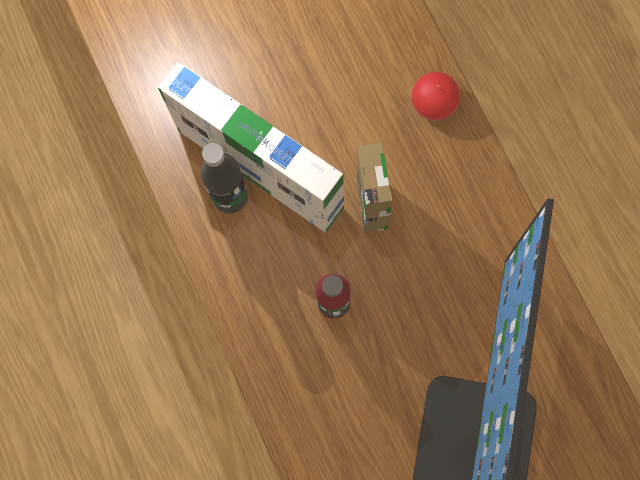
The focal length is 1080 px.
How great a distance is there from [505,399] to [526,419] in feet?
1.066

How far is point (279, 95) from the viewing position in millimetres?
1799

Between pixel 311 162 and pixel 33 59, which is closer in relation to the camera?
pixel 311 162

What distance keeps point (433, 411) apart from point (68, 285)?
1.096 metres

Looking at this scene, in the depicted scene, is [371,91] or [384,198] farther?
[371,91]

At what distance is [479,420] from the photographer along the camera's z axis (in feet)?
5.452

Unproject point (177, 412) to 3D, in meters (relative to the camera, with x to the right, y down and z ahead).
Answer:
(-0.314, 0.380, 2.383)

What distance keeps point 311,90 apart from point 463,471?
0.662m

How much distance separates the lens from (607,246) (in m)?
2.441

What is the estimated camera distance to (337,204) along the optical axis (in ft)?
5.491

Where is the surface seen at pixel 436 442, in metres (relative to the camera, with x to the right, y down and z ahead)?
(0.178, 0.310, 1.656)

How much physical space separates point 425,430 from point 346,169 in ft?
1.436

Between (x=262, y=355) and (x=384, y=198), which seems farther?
(x=262, y=355)

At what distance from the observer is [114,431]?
2.378 metres

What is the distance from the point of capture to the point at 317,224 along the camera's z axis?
1726mm

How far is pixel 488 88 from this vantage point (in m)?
2.532

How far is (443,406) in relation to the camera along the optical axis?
5.473 ft
